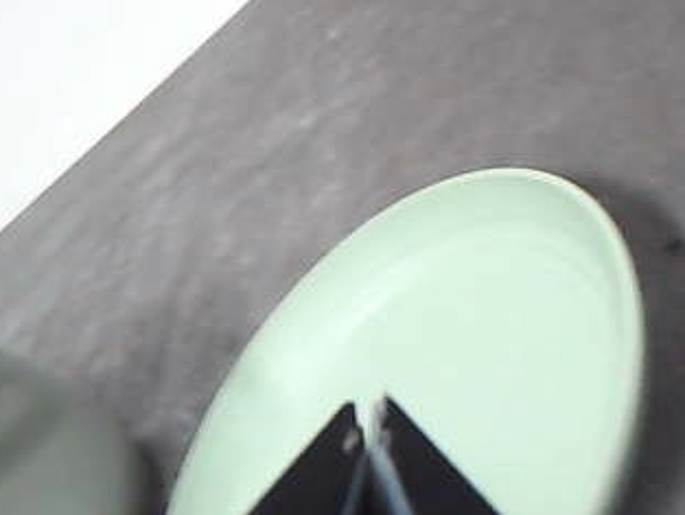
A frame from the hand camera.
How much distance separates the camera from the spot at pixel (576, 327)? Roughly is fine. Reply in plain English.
The spot at pixel (576, 327) sits 29 cm from the camera.
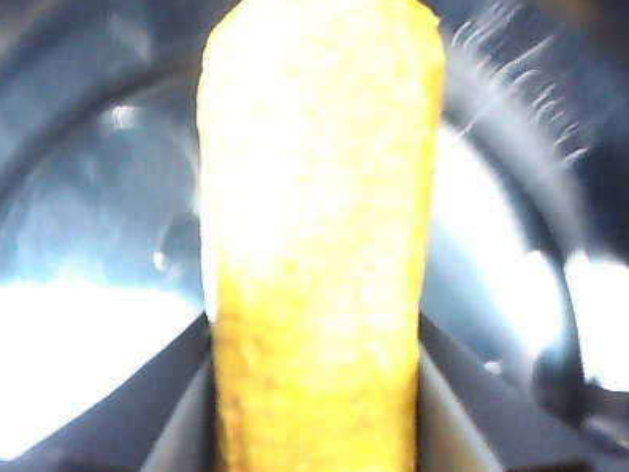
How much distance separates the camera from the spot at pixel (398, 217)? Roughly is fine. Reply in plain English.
The spot at pixel (398, 217) sits 10 cm from the camera.
